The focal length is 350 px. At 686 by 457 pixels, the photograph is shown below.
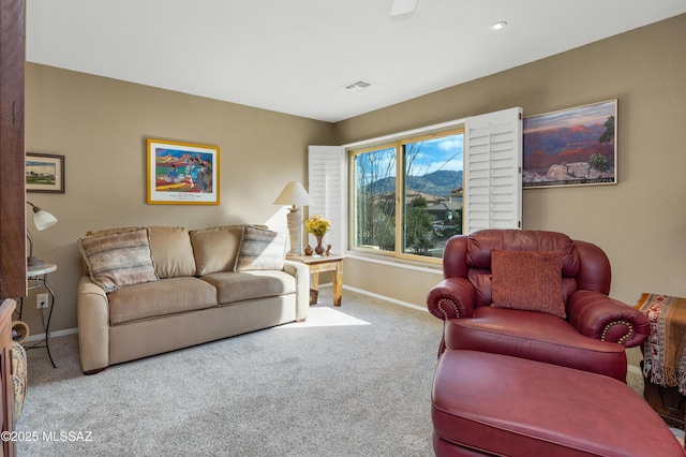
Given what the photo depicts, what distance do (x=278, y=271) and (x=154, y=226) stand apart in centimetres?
133

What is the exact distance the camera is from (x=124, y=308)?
8.50 feet

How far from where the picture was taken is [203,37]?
2641 mm

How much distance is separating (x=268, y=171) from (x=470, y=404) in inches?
153

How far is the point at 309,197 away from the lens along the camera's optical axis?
426cm

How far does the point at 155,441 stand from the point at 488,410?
1595mm

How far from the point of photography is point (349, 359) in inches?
107

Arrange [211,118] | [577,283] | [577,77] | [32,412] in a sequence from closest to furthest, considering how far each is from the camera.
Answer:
[32,412] < [577,283] < [577,77] < [211,118]

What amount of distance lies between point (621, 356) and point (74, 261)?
14.0ft

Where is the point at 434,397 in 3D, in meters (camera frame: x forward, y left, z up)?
(1.35, -0.35, -0.65)

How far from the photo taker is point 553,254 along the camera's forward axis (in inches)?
93.4

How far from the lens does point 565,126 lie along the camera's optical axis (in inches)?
113

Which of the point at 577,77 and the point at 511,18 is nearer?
the point at 511,18

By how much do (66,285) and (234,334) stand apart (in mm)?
1672

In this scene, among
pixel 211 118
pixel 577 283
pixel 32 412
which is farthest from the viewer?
pixel 211 118

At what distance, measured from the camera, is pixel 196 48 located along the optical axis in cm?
283

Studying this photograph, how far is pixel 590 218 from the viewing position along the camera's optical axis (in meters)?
2.78

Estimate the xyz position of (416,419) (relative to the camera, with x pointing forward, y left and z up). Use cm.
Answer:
(192, -40, -105)

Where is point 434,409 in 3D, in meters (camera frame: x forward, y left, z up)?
(1.33, -0.35, -0.69)

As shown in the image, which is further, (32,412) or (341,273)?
(341,273)

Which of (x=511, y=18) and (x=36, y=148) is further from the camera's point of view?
(x=36, y=148)

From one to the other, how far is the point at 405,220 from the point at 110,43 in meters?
3.37

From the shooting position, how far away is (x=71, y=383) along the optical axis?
2338 millimetres
